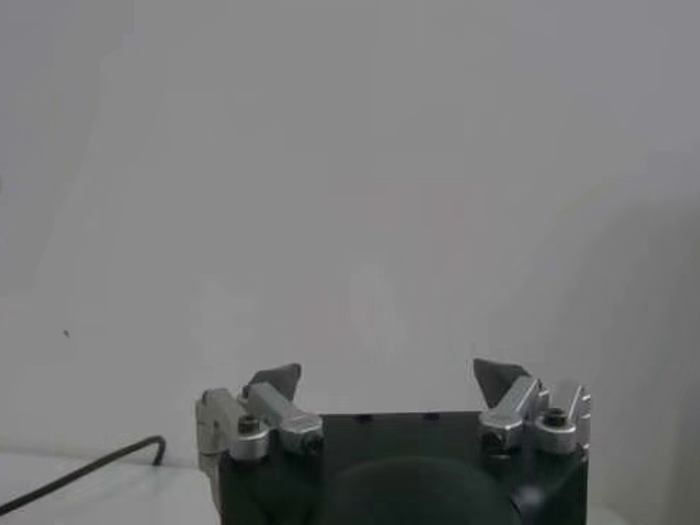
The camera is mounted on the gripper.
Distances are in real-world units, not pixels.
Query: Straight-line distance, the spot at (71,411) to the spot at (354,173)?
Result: 413 millimetres
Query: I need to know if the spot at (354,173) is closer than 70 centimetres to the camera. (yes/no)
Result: Yes
